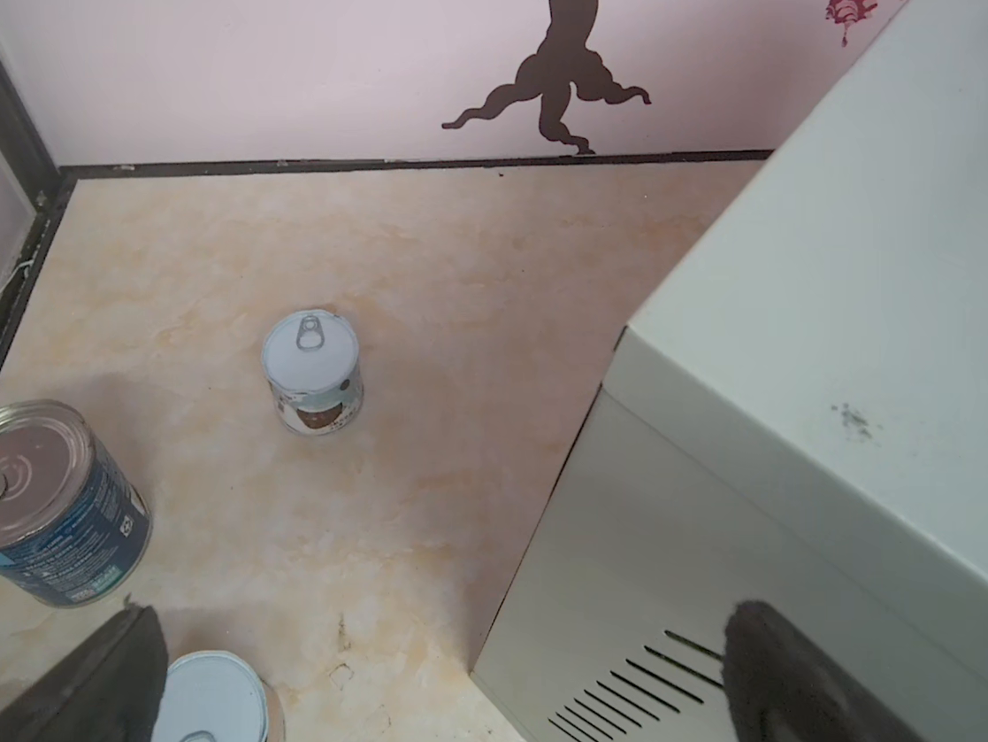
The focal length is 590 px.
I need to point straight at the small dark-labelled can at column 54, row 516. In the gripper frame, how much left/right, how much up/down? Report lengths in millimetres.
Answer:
209 millimetres to the left, then 158 millimetres down
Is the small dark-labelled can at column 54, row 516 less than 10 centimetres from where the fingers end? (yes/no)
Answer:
No
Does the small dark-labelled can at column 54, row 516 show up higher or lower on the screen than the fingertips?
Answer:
Higher
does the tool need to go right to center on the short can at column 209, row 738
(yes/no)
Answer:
No
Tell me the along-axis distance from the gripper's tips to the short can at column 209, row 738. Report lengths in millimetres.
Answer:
122 millimetres
